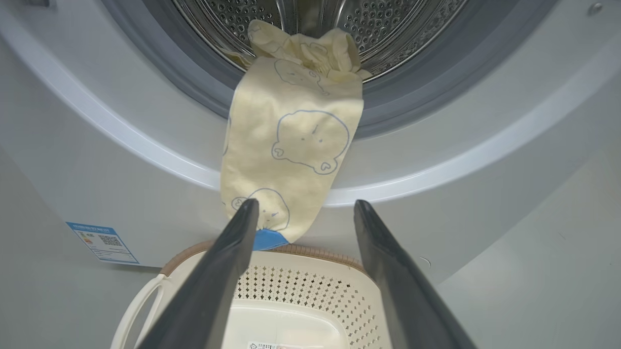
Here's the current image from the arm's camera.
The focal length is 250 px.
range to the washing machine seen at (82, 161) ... 24.9 centimetres
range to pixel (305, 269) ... 36.3 centimetres
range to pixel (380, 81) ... 25.1 centimetres
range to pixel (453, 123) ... 24.5 centimetres
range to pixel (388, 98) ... 23.2 centimetres
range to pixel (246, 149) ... 24.2 centimetres
